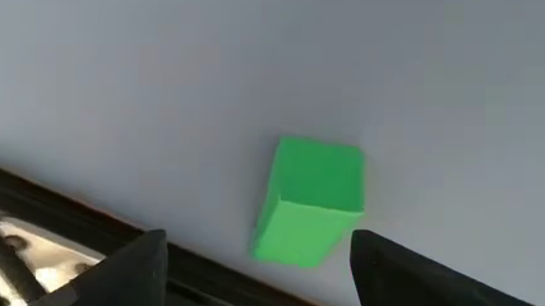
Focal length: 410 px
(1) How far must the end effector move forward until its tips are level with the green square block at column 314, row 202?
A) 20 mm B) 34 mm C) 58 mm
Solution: B)
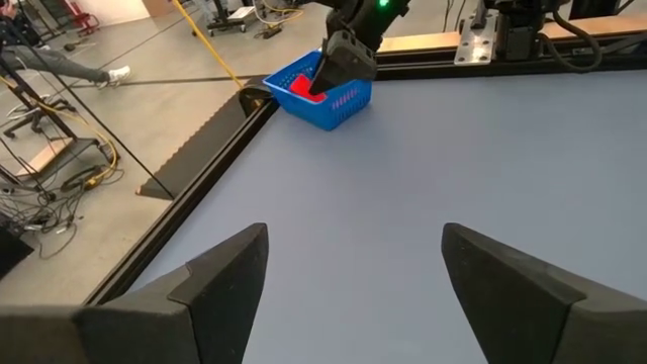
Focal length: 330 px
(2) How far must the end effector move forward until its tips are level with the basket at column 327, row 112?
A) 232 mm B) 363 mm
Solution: B)
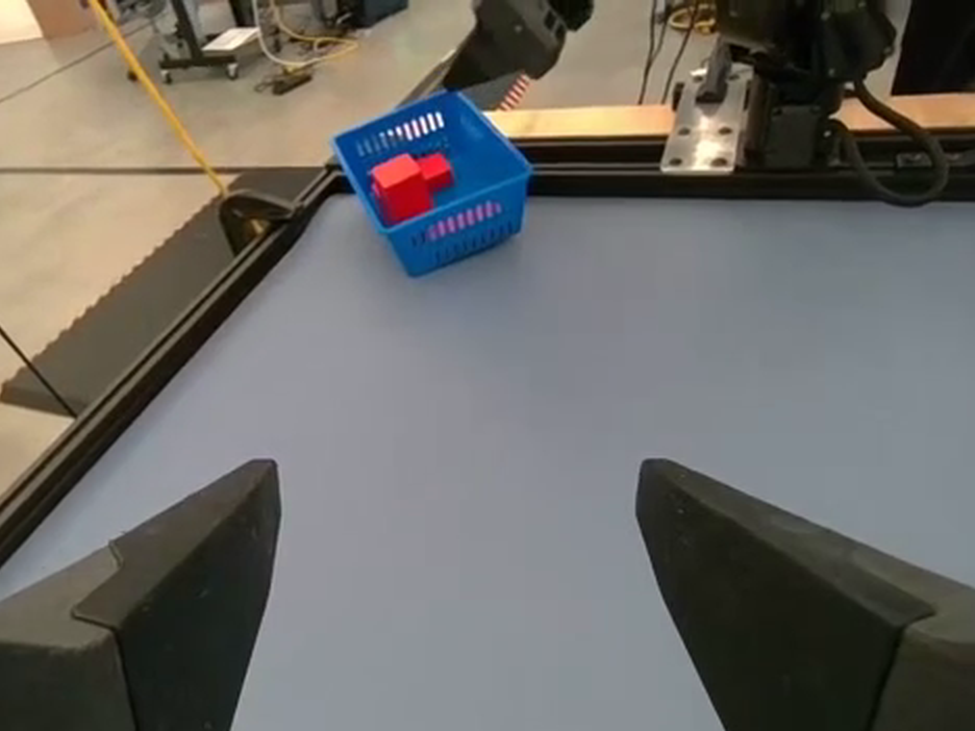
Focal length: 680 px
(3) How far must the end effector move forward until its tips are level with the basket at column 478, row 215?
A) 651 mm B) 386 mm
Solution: B)
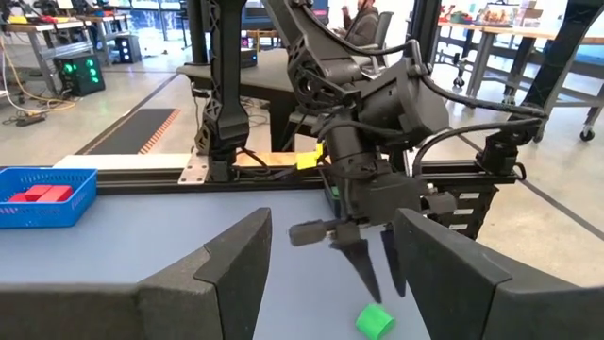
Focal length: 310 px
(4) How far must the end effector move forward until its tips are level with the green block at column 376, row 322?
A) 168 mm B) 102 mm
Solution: A)
